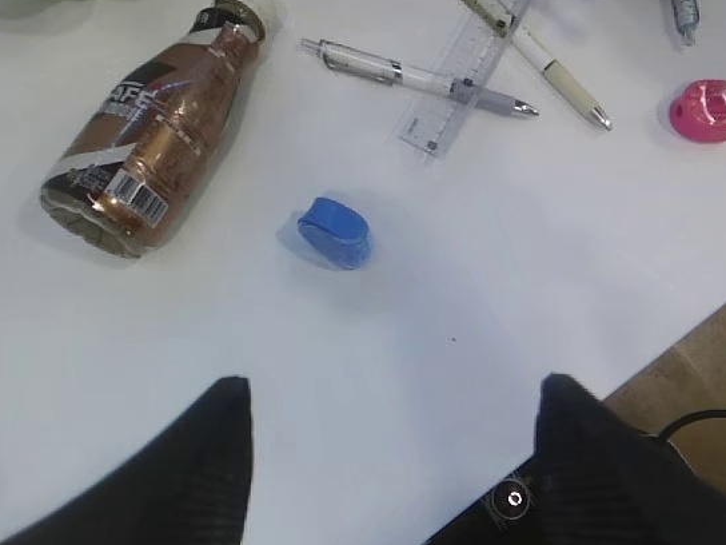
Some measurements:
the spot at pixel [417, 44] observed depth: 407 mm.
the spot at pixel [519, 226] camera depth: 375 mm.
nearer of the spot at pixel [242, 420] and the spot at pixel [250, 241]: The spot at pixel [242, 420].
